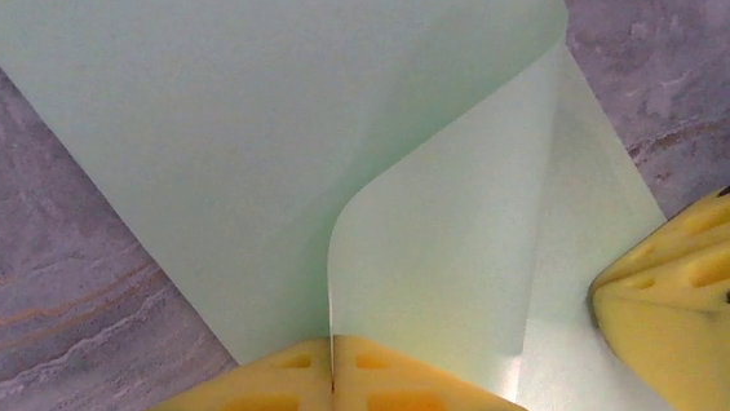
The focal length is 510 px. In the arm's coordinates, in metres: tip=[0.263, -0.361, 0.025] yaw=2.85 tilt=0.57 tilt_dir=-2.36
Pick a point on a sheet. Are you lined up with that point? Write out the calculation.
Sheet: pixel (226, 60)
Where the gripper would land: (319, 355)
Offset right in the picture ≈ -0.018 m
Offset up in the picture ≈ 0.057 m
Picture right, in the arm's axes = (cos(yaw), sin(yaw)) = (cos(2.85), sin(2.85)) = (-0.958, 0.287)
Picture up, in the arm's axes = (-sin(yaw), cos(yaw)) = (-0.287, -0.958)
Move = offset right × picture right + offset up × picture up = -0.018 × (-0.958, 0.287) + 0.057 × (-0.287, -0.958) = (0.001, -0.060) m
Target = tip + move = (0.263, -0.361) + (0.001, -0.060) = (0.264, -0.421) m
Distance to move = √(0.001² + (-0.060)²) = 0.060 m
Lined up (within 0.02 m)? 0.060 ≥ 0.02, so no
